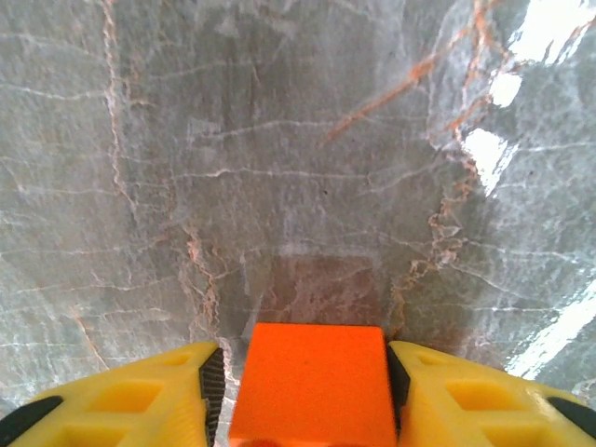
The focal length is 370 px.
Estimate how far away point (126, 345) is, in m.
0.10
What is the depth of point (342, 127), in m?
0.07
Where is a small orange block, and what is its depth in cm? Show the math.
Position in the image: (315, 388)
Edges: (241, 385), (389, 385)
Apparent span = 389 - 241 = 148 px
Actual span ≈ 3.1 cm
Distance from the camera = focal length * actual span / apparent span = 370 * 3.1 / 148 = 7.8 cm
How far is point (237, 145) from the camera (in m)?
0.07
